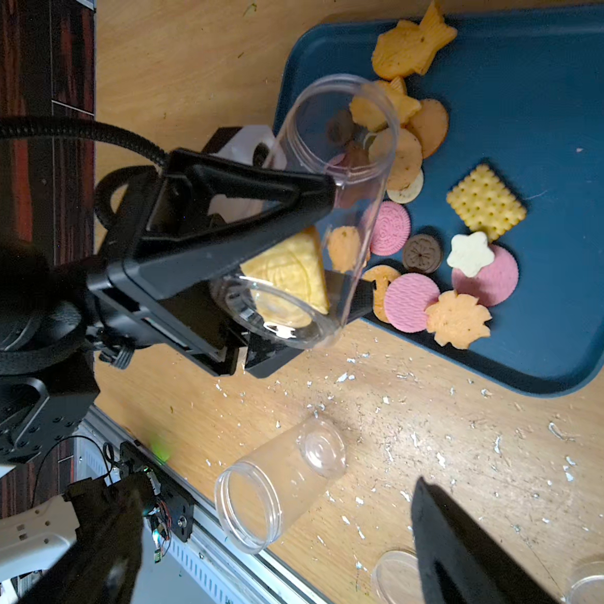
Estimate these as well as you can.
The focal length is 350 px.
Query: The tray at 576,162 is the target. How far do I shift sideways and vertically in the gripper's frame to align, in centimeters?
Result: 19.0 centimeters right; 6.7 centimeters up
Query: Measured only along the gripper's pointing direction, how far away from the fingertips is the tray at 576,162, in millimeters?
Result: about 174 millimeters
